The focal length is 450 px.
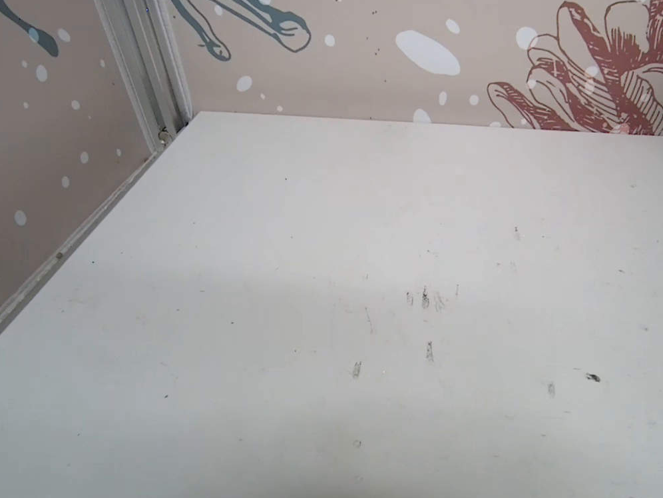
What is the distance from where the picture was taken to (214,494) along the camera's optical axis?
19.3cm

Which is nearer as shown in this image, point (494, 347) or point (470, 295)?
point (494, 347)

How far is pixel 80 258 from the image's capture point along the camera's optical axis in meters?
0.316

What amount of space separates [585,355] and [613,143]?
0.238 metres

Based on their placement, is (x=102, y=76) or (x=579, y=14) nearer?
(x=579, y=14)

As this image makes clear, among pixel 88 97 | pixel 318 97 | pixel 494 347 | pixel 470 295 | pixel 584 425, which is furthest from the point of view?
pixel 318 97

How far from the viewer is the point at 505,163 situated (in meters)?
0.361

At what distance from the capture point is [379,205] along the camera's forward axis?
334mm

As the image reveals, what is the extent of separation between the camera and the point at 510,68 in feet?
1.354

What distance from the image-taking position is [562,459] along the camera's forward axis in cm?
18.3

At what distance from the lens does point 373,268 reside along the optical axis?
0.284 metres

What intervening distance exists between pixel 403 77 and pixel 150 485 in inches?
14.92

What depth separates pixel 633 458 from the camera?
0.180 metres

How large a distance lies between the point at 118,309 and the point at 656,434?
0.952ft

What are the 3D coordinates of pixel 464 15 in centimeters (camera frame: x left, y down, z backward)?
(-12.2, -19.6, -39.9)

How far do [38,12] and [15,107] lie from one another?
72 mm

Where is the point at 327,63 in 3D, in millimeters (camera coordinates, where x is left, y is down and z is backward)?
(0, -170, -452)

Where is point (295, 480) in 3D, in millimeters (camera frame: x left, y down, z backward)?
(14, 93, -193)

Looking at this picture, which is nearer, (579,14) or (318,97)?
(579,14)

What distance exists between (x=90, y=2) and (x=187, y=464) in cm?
38.3

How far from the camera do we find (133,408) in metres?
0.228

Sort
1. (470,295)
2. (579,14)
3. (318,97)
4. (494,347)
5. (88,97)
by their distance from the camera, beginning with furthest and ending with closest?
(318,97) > (88,97) > (579,14) > (470,295) > (494,347)

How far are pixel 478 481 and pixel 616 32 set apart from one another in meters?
0.386
